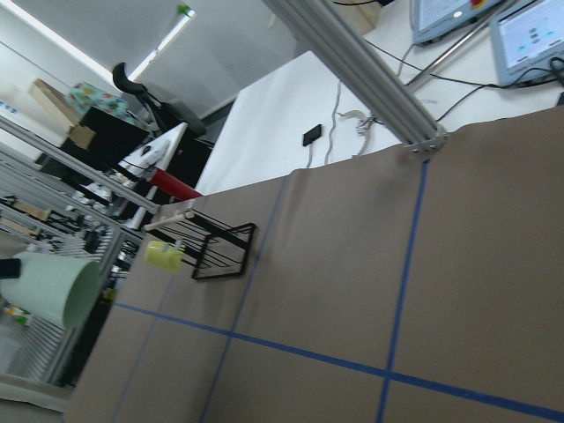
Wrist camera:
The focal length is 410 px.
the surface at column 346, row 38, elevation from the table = 9.1 in
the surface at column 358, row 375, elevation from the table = 0.0 in
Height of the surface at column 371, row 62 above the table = 7.1 in
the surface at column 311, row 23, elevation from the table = 10.8 in
